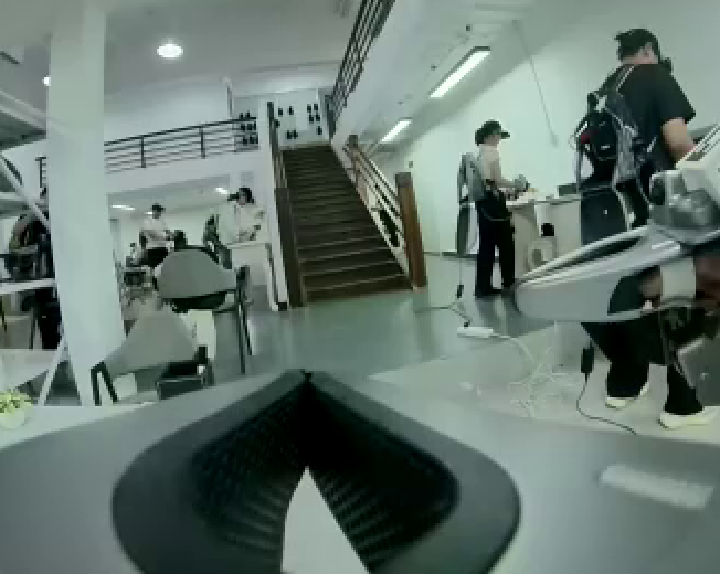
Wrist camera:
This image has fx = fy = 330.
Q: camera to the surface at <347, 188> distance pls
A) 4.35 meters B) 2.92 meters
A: A)
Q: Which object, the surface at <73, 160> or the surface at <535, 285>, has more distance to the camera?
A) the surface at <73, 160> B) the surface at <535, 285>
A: A)
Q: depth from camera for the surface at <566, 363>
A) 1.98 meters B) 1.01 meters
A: A)
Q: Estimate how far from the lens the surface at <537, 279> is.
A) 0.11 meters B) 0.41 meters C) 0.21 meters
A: C)
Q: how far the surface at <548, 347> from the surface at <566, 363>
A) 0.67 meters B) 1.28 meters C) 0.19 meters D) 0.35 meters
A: C)
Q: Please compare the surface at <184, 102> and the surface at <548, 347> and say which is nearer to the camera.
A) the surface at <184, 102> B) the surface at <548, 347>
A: B)
